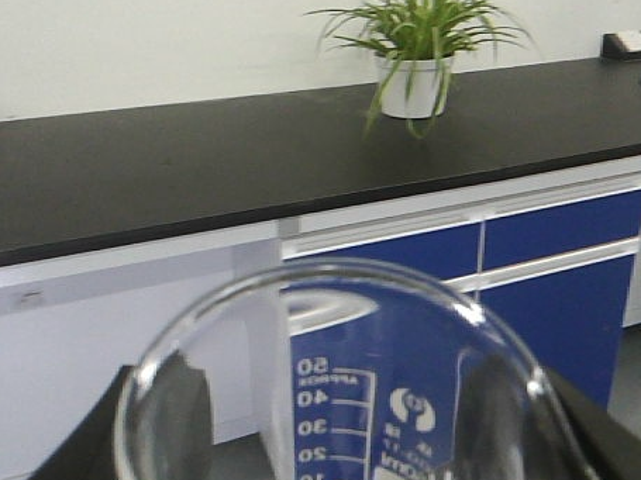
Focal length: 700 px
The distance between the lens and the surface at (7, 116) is 1.49 m.
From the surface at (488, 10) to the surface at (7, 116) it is 1.04 m.
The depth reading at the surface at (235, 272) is 1.41 m.
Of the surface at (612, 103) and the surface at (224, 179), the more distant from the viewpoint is the surface at (612, 103).
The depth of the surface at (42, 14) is 1.43 m.
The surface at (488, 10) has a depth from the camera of 1.46 m.
